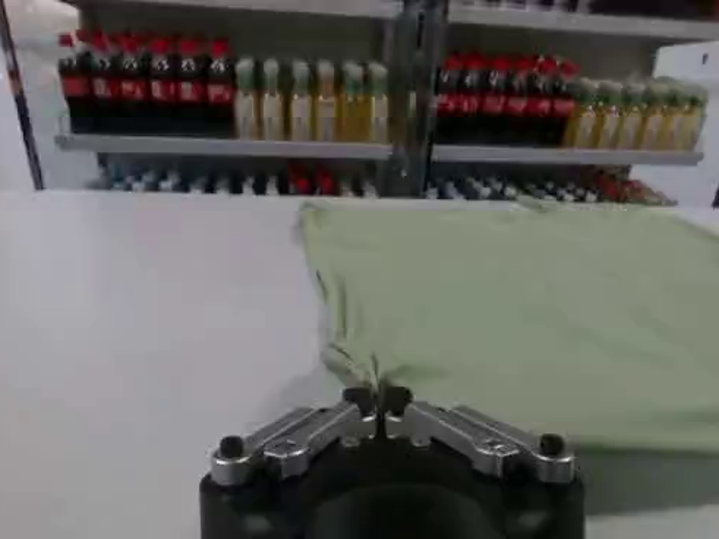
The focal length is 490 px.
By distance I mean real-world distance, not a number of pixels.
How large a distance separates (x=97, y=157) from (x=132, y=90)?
1.450 ft

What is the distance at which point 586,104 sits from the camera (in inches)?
56.06

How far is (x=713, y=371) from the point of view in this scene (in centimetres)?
36.2

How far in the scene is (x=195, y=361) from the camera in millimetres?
332

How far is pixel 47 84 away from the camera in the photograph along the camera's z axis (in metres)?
1.536

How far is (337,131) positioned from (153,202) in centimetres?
83.7

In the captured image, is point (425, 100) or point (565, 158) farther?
point (565, 158)

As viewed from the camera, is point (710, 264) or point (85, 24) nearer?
point (710, 264)

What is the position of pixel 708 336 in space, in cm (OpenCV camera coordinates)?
(29.1, 5.6, 40.8)

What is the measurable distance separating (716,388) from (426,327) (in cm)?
20.6

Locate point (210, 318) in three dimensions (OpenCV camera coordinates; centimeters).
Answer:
(-11.9, 3.9, 38.1)

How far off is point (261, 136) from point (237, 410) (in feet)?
3.749

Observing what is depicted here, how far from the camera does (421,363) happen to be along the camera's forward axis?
0.341 m

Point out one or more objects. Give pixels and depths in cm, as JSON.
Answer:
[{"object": "shirt", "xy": [565, 308], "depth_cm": 43.3}]

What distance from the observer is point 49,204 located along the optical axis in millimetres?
576

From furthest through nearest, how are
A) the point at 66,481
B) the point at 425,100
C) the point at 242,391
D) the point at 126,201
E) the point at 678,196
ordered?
the point at 678,196, the point at 425,100, the point at 126,201, the point at 242,391, the point at 66,481

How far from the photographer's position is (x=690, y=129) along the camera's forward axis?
150.1 centimetres

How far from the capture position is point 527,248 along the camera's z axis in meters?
0.558
